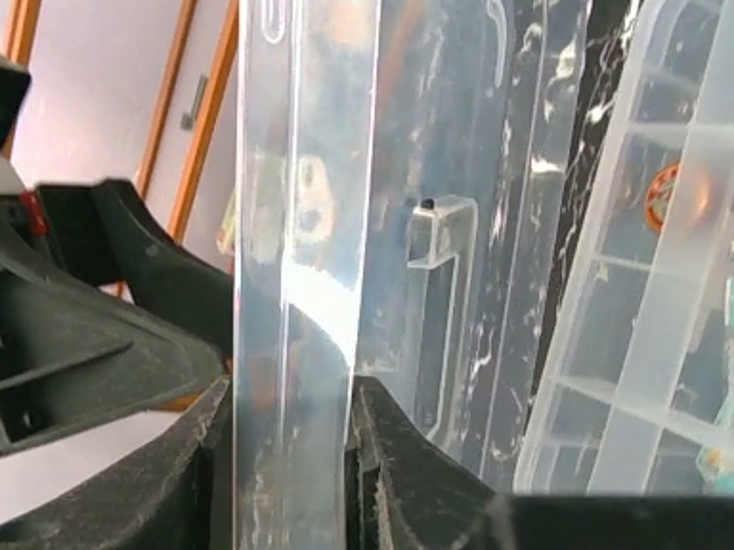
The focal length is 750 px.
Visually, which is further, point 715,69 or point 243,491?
point 715,69

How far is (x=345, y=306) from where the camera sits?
0.415 ft

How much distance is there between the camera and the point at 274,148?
0.127 m

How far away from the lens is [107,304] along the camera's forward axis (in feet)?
0.816

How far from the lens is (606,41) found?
1.460 ft

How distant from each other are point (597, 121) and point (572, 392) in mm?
235

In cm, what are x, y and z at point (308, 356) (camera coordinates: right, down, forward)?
(-1.0, 1.4, 12.7)

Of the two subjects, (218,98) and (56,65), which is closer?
(218,98)

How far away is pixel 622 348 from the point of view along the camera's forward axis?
244mm

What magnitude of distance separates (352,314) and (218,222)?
653 mm

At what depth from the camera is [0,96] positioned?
0.304 metres

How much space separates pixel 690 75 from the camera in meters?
0.261

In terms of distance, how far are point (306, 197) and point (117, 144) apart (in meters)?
0.709

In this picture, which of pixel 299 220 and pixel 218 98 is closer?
pixel 299 220

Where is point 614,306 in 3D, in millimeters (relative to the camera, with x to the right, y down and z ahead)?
(81, 10, 248)

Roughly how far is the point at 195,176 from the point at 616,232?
14.72 inches

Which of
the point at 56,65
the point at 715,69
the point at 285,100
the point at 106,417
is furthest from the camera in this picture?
the point at 56,65

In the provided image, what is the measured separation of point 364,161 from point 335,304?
0.024 metres

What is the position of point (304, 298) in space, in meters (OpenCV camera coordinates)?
(-0.011, 0.004, 0.127)

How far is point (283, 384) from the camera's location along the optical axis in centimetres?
12.8

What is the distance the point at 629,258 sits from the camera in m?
0.255

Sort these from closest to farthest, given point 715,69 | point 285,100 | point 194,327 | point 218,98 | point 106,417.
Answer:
point 285,100
point 715,69
point 106,417
point 194,327
point 218,98
